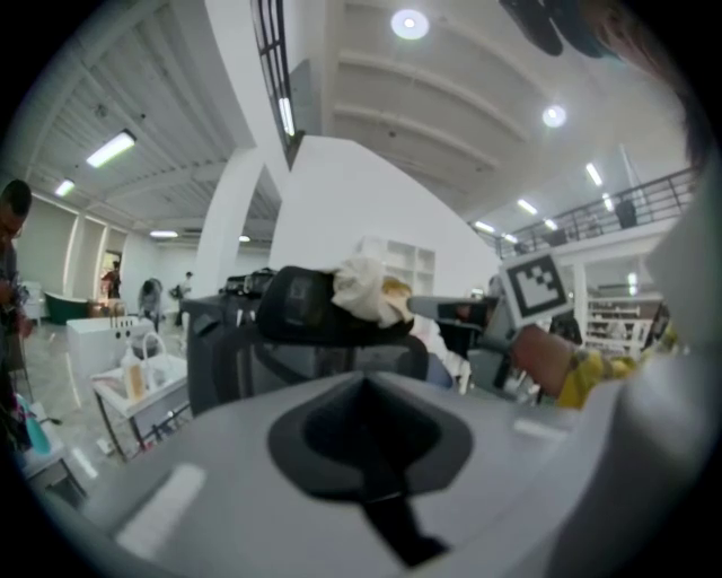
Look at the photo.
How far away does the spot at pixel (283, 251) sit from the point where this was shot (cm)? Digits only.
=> 202.8
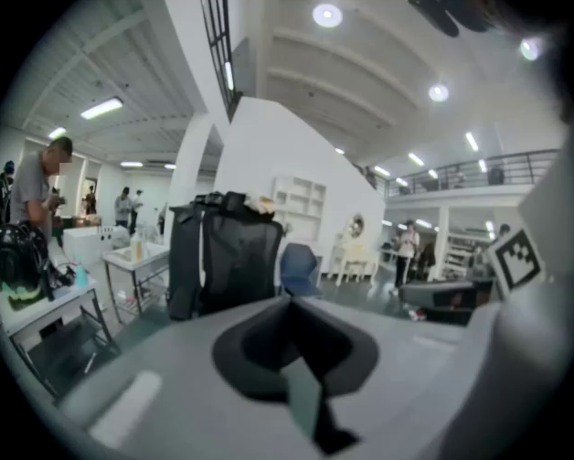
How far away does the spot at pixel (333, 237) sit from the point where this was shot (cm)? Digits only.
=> 290.7
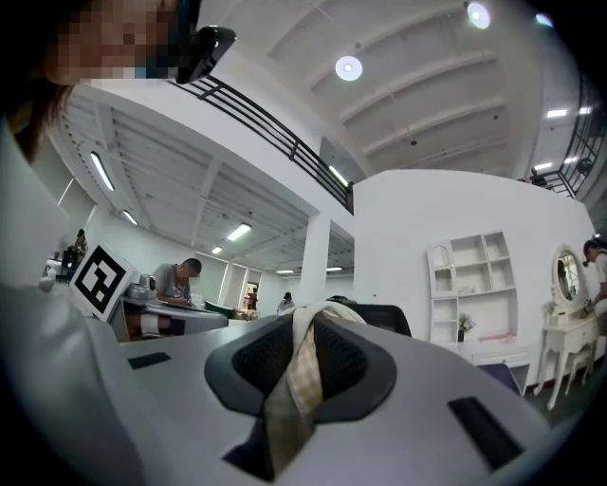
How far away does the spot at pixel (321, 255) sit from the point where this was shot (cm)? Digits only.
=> 180.4
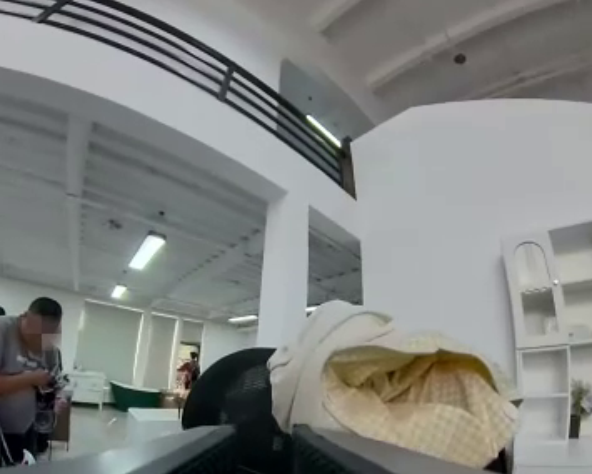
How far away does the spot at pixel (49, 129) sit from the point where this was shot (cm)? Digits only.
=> 136.7
